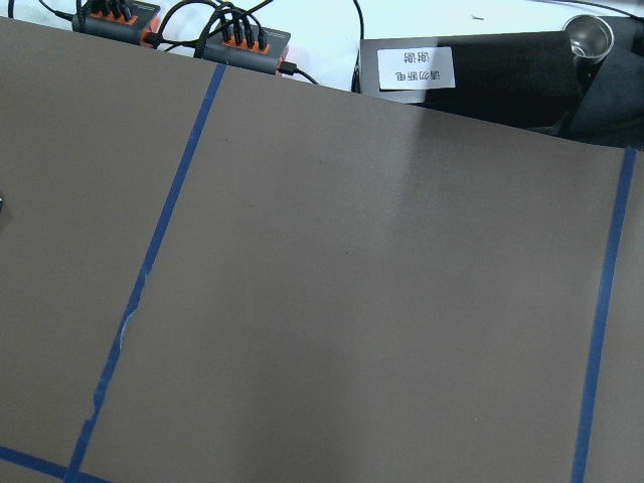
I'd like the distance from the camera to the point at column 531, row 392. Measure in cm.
I'd estimate 39.2cm.
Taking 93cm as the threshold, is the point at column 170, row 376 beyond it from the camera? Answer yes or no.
no
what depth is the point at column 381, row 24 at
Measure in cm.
Around 59.7cm.
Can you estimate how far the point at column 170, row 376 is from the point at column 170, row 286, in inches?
Just about 3.1in.
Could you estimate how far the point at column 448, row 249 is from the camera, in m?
Around 0.423m.
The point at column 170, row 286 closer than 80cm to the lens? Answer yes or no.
yes
